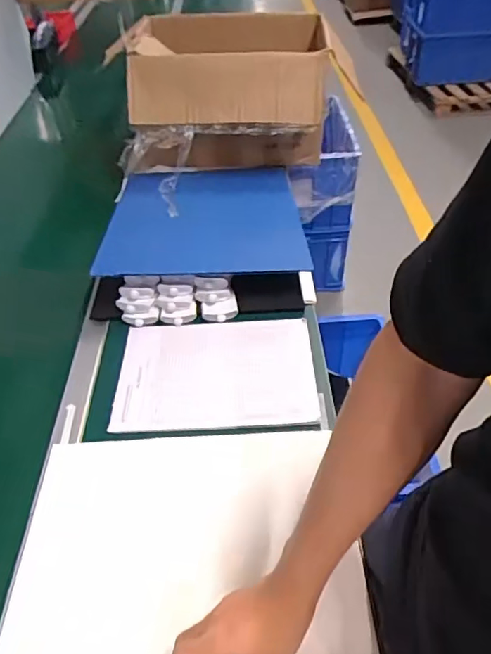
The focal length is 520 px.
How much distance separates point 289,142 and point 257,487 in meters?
0.800

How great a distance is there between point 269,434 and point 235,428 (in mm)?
46

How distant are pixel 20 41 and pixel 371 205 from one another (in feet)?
4.584

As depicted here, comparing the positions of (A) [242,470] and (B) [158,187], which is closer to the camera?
(A) [242,470]

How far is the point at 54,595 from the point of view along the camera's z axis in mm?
633

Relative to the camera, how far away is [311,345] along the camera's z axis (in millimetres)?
802

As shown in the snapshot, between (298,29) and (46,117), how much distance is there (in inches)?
36.94

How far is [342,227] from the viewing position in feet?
5.906

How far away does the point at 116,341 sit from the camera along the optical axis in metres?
0.838

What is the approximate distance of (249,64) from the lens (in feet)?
3.402

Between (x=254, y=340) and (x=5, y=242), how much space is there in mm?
1454

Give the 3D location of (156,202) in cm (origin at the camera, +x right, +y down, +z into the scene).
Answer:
(-17.8, -24.8, 103.0)

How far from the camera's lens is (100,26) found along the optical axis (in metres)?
1.668

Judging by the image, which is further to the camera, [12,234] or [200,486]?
[12,234]

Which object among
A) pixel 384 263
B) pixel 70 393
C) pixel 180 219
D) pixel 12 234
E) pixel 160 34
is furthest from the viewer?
pixel 384 263

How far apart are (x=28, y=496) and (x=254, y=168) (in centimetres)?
84.4

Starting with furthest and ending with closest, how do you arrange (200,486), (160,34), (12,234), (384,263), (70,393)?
(384,263)
(12,234)
(160,34)
(70,393)
(200,486)

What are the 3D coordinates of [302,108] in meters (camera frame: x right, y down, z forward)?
(0.122, -0.470, 1.107)

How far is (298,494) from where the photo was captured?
666 mm

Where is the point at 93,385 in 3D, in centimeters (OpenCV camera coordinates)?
(-22.6, 8.6, 76.5)

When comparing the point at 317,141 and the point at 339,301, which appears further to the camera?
the point at 339,301

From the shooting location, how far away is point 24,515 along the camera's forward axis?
2.745ft

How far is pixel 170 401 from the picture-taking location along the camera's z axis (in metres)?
0.731
